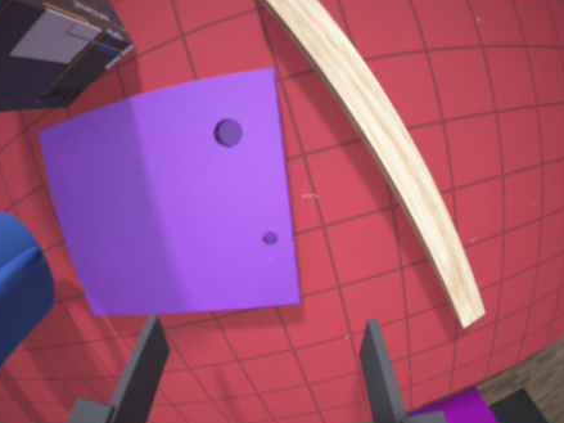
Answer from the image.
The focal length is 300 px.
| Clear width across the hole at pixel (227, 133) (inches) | 0.5 |
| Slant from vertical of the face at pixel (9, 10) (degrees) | 0 |
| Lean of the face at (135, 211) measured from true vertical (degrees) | 90 |
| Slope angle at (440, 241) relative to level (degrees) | 0 |
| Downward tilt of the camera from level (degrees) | 73 |
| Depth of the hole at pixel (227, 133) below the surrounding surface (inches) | 0.5 |
